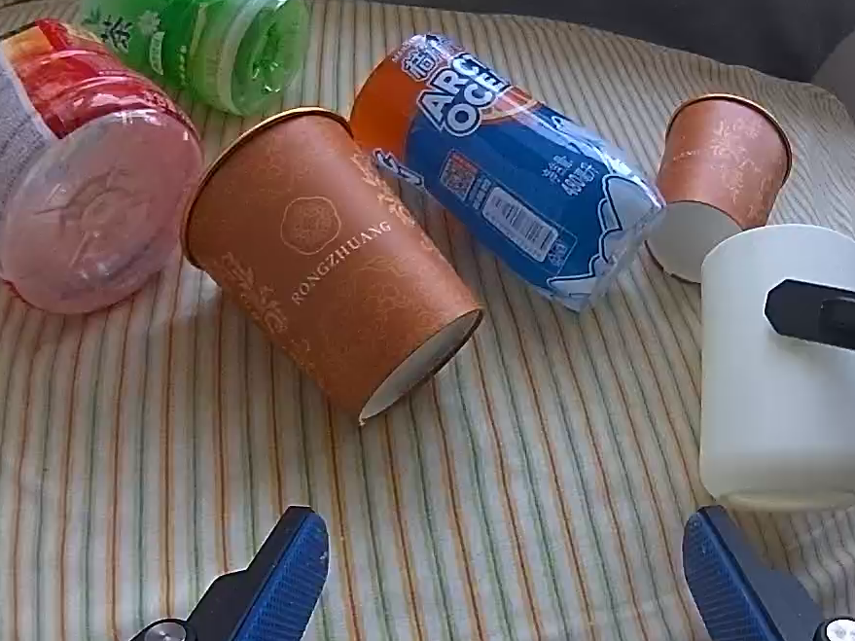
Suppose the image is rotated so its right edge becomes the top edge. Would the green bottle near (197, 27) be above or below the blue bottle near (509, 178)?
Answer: Below
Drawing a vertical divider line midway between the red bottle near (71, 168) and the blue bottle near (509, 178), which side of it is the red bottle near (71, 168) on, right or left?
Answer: Left
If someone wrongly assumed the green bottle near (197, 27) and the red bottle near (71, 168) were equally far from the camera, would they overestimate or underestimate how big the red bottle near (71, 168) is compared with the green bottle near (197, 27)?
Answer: Overestimate
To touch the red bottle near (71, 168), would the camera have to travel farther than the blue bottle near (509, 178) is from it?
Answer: No
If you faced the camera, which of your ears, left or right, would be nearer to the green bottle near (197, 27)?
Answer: Right
